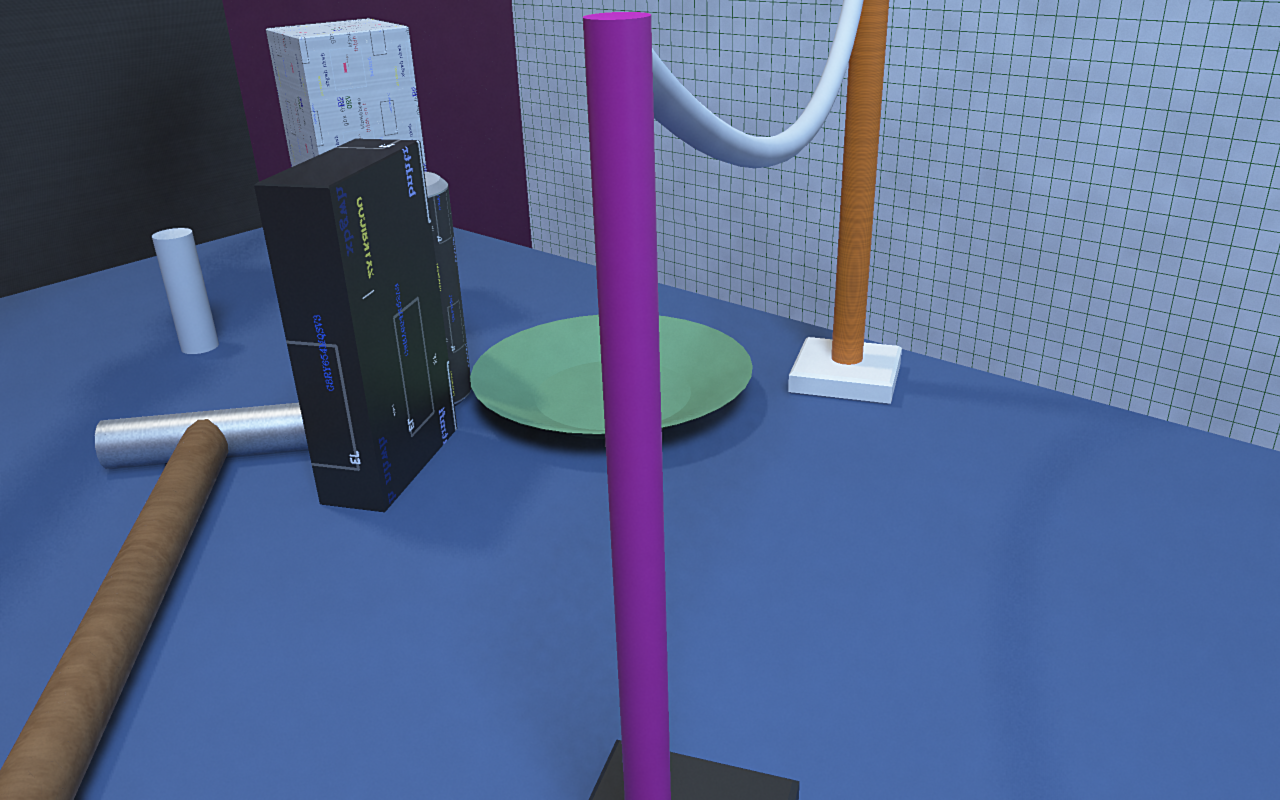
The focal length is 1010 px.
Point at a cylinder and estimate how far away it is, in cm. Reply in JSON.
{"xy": [185, 290], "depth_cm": 67.3}
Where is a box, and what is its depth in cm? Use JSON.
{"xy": [361, 316], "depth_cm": 46.6}
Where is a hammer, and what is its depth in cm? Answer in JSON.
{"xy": [134, 582], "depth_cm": 42.0}
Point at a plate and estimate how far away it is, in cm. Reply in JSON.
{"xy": [569, 374], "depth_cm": 63.4}
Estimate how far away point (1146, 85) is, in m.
0.730
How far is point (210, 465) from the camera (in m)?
0.518
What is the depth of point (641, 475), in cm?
21.8
